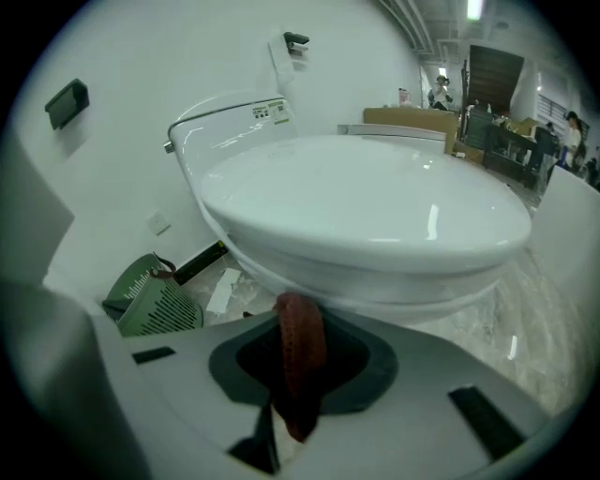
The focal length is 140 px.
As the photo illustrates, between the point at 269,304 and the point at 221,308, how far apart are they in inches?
8.53

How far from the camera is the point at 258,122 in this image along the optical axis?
13.43 inches

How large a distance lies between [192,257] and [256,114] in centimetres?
72.7

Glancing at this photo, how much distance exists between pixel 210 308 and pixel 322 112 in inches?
53.11

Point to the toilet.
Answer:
[366, 205]

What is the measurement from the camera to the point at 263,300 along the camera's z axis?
0.52 metres

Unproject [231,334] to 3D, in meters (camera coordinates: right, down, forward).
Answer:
(-0.040, 0.052, 0.064)

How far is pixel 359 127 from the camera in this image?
69.5 cm

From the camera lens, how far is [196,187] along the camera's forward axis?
0.938 feet

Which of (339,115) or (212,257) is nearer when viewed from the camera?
(212,257)

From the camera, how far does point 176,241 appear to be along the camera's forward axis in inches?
22.07

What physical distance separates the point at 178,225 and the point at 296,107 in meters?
0.94

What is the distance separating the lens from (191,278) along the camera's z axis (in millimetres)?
647

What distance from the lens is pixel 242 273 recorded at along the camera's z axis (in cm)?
63.8

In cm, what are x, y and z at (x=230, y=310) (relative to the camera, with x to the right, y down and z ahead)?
(-30.1, 29.0, 49.6)

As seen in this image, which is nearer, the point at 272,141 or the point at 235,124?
the point at 235,124

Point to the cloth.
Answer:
[300, 342]

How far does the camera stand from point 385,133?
60.9 cm

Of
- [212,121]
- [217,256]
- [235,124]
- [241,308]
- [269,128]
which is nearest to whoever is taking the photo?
[212,121]
